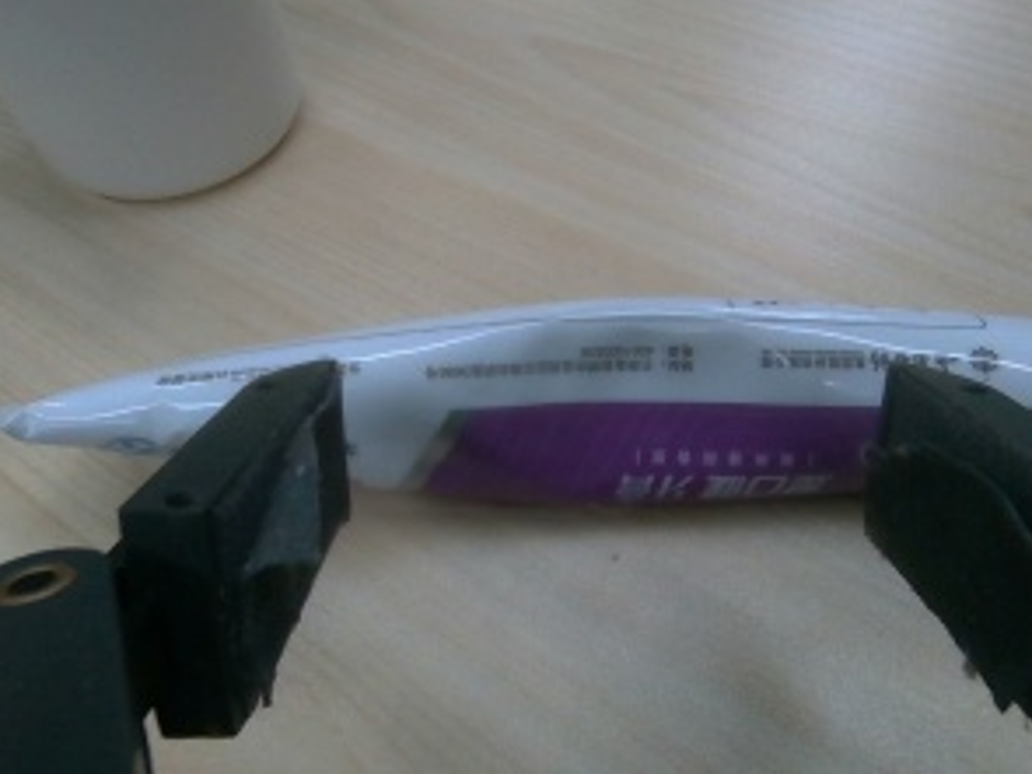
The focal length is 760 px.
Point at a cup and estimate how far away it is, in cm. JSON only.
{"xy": [120, 29], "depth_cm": 16.0}
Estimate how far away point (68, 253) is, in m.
0.19
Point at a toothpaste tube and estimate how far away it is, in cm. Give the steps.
Pixel: (655, 397)
Edges: (577, 306), (577, 499)
Span in the image = 499 - 306 = 193 px
Actual span: about 3.4 cm
Distance = focal length * actual span / span in the image = 760 * 3.4 / 193 = 13.4 cm
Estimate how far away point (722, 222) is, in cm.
18.9
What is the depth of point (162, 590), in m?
0.06
